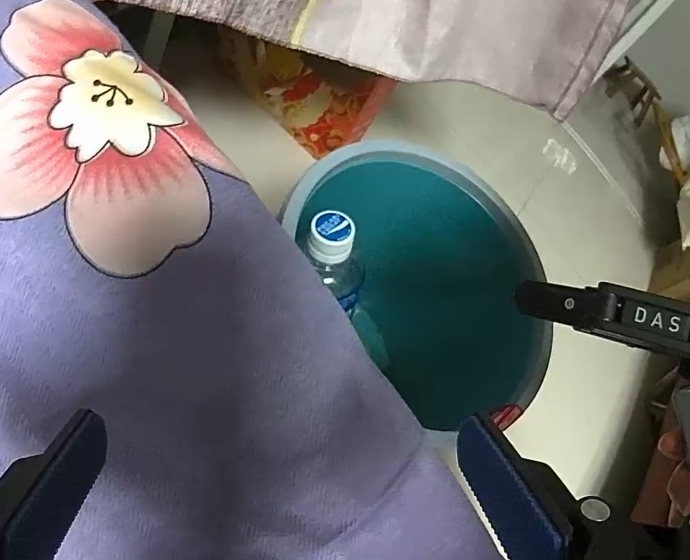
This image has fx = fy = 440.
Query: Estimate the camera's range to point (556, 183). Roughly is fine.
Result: About 1.26 meters
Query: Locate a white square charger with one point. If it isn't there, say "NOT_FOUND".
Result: NOT_FOUND
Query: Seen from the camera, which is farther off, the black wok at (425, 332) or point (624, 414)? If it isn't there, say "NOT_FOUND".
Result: NOT_FOUND
